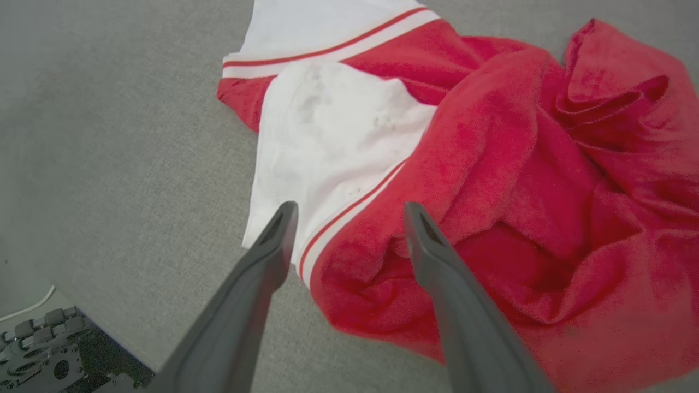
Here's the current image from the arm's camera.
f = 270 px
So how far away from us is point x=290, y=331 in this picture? Approximately 15.0cm.
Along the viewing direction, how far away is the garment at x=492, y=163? It's about 12.7cm away.
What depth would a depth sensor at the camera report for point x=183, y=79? The camera is 21.1cm from point x=183, y=79.
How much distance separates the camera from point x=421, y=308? Looks like 12.6cm.
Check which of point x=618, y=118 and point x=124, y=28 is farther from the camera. Point x=124, y=28 is more distant.
